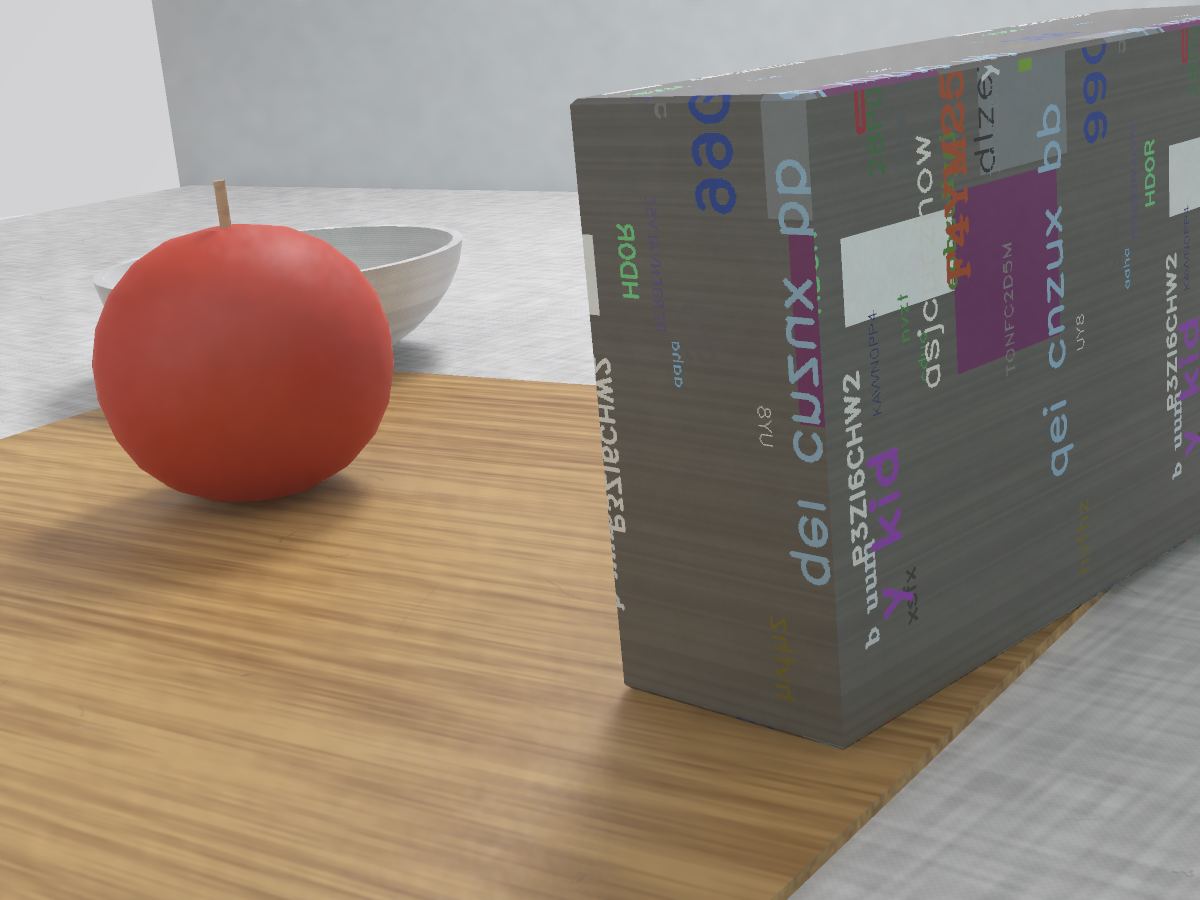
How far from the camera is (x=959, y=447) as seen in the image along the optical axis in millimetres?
255

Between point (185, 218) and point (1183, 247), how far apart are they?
28.48 inches

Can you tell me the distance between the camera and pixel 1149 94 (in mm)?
282

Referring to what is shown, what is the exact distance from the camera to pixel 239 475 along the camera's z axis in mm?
371

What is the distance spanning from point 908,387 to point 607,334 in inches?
1.72

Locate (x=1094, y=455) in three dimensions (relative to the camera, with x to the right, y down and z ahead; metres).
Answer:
(0.079, 0.001, 0.284)

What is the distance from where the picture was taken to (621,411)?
10.12 inches

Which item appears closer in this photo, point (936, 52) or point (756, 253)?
point (756, 253)

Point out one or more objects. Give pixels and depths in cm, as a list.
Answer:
- box [892, 356]: 24.0 cm

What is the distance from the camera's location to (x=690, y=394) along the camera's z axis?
0.247 metres

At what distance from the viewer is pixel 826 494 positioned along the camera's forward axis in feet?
0.767

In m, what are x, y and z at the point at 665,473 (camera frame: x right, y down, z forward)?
(0.009, 0.003, 0.254)

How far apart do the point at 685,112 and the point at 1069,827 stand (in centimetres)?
10.4

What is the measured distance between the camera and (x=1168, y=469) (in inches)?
11.92

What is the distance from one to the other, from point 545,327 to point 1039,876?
0.370 metres

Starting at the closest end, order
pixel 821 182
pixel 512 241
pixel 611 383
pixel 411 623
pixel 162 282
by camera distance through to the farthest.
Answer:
pixel 821 182
pixel 611 383
pixel 411 623
pixel 162 282
pixel 512 241

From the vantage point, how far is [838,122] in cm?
22.5

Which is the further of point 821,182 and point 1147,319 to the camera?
point 1147,319
